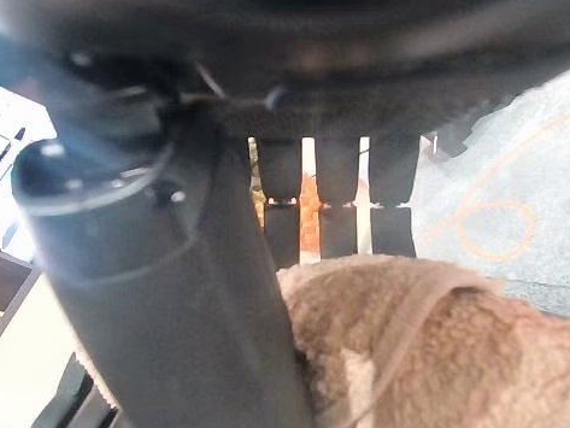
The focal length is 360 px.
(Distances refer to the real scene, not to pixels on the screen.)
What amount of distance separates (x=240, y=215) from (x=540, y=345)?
0.057 m

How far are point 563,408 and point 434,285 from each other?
0.028 meters

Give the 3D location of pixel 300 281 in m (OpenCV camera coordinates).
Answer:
(0.004, 0.016, 0.082)

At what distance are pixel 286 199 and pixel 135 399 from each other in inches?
3.45

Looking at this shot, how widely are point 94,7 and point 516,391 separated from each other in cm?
8.4

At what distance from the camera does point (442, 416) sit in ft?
0.204

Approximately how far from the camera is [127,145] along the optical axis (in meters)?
0.050

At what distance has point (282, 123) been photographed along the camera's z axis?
66 mm

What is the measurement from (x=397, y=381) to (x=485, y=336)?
0.018 m

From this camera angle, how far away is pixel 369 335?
6.7 cm

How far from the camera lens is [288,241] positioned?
133mm

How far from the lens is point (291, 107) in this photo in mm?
60

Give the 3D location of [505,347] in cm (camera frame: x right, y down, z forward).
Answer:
(4.0, 2.4, 6.2)

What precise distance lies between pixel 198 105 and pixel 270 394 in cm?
4.8

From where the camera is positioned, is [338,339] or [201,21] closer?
[201,21]

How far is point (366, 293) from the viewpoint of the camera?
72 millimetres

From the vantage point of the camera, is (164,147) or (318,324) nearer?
(164,147)

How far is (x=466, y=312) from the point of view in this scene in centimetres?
6.7

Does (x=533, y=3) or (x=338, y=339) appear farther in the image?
(x=338, y=339)

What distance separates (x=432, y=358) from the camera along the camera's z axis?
66 mm

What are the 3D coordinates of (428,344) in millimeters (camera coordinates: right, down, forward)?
(27, 25, 67)
